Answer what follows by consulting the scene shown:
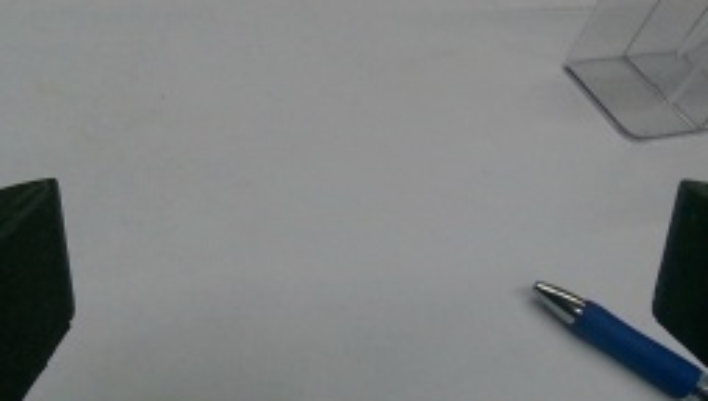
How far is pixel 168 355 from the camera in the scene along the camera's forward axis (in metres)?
0.170

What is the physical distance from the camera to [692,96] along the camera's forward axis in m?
0.269

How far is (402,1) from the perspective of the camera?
12.81 inches

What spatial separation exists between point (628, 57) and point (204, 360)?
22.5cm

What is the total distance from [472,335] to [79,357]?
0.119 metres

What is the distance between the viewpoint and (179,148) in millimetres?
222

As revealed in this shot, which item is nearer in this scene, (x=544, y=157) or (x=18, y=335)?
(x=18, y=335)

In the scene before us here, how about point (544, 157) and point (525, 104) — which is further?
point (525, 104)

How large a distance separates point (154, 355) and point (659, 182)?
0.221 meters

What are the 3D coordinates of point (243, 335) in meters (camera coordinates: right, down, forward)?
(-0.033, 0.040, 0.180)

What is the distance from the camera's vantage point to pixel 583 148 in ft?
0.902

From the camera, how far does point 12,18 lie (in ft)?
0.823

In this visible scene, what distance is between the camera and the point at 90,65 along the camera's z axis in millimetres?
242

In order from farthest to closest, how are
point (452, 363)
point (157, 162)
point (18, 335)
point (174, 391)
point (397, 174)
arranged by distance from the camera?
point (397, 174) > point (157, 162) > point (452, 363) > point (174, 391) > point (18, 335)

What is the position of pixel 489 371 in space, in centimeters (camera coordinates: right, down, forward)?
(4.2, 5.3, 19.0)

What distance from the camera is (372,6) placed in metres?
0.316

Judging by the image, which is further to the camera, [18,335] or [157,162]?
[157,162]

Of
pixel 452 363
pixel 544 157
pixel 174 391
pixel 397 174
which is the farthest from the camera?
pixel 544 157

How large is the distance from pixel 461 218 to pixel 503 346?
0.173 ft

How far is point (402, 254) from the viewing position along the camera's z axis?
0.700ft

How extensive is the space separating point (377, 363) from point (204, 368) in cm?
5.1

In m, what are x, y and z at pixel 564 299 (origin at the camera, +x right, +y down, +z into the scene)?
(0.070, 0.033, 0.206)

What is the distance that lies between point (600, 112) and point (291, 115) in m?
0.151
